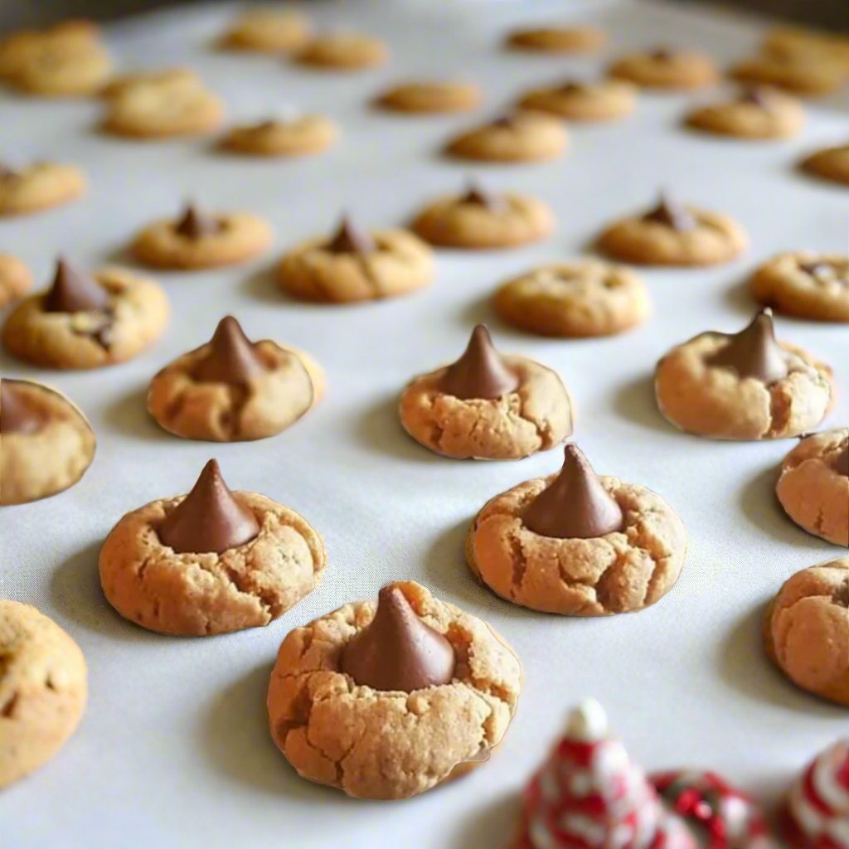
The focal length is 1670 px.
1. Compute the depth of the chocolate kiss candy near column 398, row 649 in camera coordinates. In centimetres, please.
33.3
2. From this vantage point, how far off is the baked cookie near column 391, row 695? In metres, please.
0.332
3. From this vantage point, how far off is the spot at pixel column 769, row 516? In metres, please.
0.396
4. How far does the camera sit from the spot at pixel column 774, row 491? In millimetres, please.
403
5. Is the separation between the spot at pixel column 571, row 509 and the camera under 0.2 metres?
No
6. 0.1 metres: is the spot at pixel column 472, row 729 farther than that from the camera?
Yes
